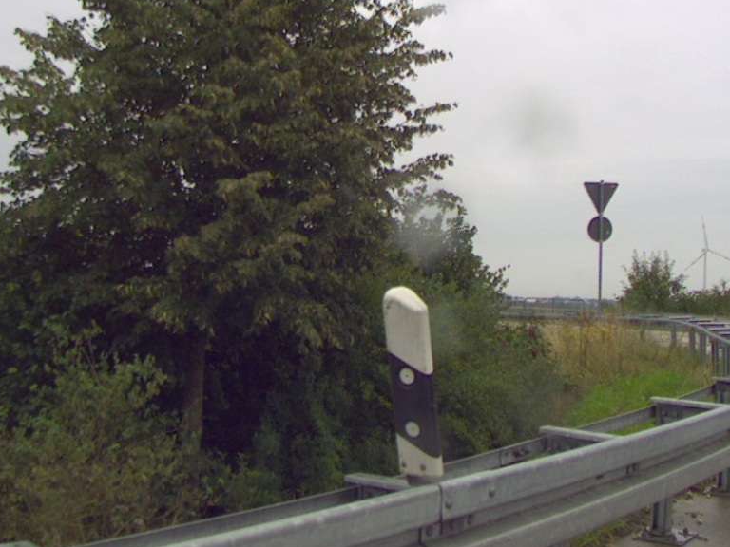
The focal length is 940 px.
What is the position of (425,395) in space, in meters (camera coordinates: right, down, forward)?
(0.64, 1.30, 10.60)

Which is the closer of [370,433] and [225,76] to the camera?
[225,76]

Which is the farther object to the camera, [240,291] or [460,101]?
[460,101]

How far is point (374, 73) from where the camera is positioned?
9.15 metres

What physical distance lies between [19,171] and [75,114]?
2.58ft

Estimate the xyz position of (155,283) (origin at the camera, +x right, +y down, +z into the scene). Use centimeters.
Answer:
(-177, 8, 782)

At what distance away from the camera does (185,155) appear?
25.4 ft

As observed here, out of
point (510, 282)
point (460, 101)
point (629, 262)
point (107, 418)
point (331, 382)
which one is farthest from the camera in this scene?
point (629, 262)

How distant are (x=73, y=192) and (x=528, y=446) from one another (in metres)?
6.30

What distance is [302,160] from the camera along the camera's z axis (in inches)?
337

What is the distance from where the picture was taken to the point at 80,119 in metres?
8.33

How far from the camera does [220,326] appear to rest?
331 inches

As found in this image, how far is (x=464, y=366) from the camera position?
10881 mm

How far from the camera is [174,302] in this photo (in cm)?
765

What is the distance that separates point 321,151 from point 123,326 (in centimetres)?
238

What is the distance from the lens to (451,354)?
1099 centimetres

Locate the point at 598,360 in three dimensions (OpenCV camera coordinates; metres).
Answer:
(3.75, 1.38, 16.05)

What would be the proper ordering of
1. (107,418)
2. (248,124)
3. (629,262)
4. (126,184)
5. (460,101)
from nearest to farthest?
(126,184), (248,124), (107,418), (460,101), (629,262)

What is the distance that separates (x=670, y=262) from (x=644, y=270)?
57.6 inches

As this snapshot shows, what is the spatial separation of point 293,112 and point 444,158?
1594 mm

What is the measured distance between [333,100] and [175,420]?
3225 millimetres

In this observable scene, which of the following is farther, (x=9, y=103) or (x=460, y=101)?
(x=460, y=101)

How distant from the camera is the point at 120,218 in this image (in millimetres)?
8337
